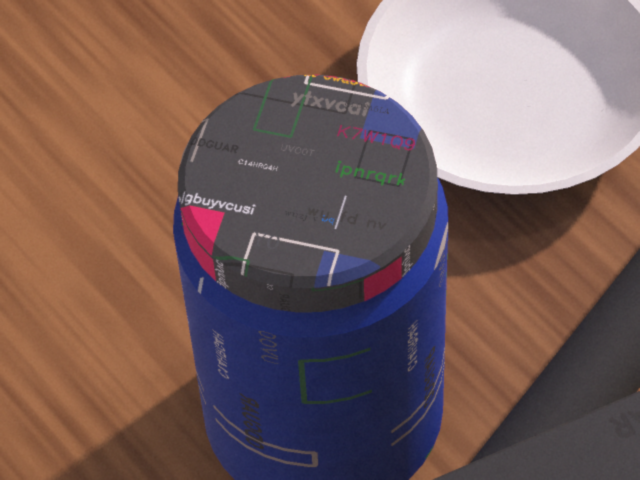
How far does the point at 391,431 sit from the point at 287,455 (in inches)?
1.12

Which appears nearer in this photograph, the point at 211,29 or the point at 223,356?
the point at 223,356

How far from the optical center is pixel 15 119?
26.79 inches

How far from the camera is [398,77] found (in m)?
0.675

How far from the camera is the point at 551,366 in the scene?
0.600m

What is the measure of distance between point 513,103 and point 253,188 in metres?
0.178

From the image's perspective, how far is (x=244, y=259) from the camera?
503 mm

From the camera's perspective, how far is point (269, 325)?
1.690 feet

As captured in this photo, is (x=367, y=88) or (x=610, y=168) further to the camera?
(x=610, y=168)

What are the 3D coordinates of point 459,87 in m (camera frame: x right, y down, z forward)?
(0.044, -0.048, 0.676)

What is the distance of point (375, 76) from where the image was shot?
2.189ft

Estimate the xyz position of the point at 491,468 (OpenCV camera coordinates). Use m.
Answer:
(0.035, 0.047, 0.434)

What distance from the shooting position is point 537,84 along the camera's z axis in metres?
0.676

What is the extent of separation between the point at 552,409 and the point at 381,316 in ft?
0.297

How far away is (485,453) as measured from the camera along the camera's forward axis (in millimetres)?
584

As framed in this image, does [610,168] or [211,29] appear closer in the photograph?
[610,168]

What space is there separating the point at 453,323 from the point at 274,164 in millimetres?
133

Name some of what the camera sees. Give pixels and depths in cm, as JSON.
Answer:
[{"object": "bowl", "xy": [512, 85], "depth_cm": 67.6}]
